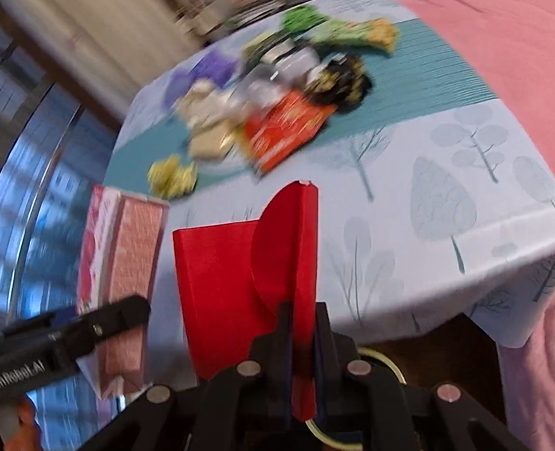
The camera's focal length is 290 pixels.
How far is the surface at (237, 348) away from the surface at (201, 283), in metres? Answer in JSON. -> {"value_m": 0.039}
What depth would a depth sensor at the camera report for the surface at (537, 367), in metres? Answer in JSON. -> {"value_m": 0.241}
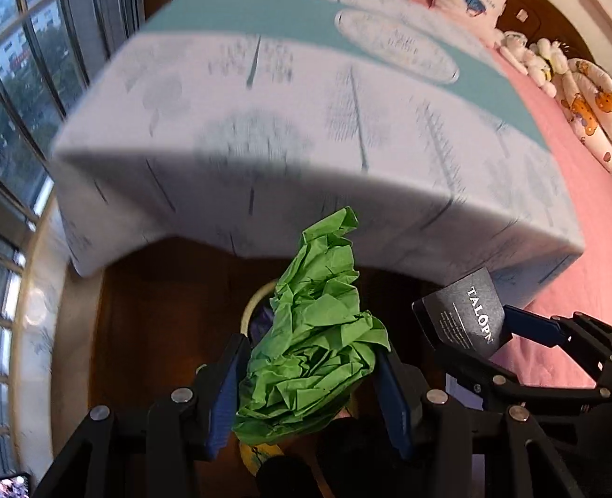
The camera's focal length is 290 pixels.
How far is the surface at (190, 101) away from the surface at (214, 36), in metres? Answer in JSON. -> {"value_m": 0.131}
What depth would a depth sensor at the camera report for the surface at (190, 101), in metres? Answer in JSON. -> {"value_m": 0.215}
